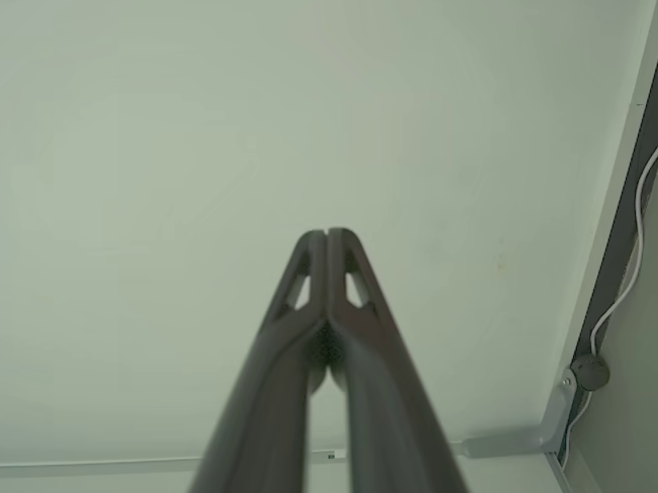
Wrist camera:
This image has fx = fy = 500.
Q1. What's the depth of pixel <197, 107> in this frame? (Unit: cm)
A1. About 59.1 cm.

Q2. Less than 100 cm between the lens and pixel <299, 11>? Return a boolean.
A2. true

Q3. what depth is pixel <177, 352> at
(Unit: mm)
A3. Estimated at 801 mm.

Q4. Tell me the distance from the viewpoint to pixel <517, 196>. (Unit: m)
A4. 0.706 m from the camera.

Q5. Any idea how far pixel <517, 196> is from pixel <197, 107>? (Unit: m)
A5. approx 0.449 m

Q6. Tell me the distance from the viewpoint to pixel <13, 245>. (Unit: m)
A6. The camera is 0.669 m from pixel <13, 245>.

